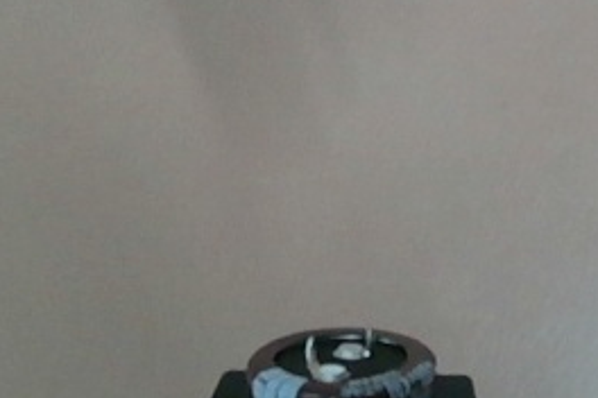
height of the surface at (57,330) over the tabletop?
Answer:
Around 0 mm
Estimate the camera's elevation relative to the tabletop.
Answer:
Around 262 mm
